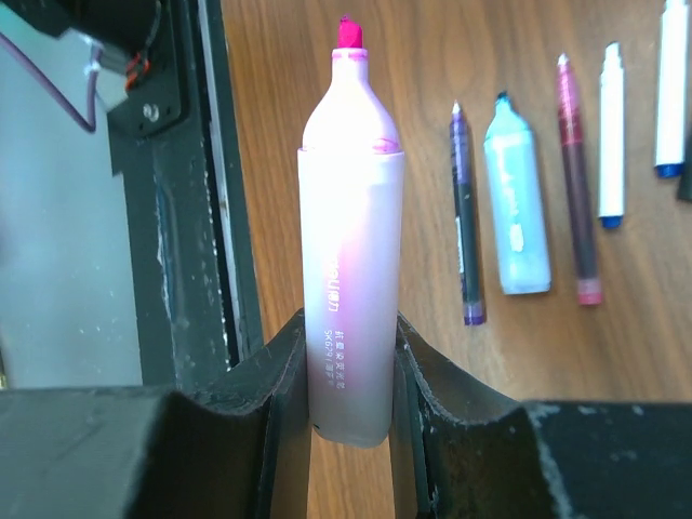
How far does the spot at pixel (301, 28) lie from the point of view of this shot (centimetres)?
29.5 cm
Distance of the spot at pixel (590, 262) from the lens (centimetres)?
19.6 cm
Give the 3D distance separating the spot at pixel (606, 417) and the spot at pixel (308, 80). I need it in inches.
11.7 in
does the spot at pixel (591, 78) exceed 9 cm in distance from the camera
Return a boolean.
true
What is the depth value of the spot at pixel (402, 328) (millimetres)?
120 mm
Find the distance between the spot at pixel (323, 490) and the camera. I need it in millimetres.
283 mm
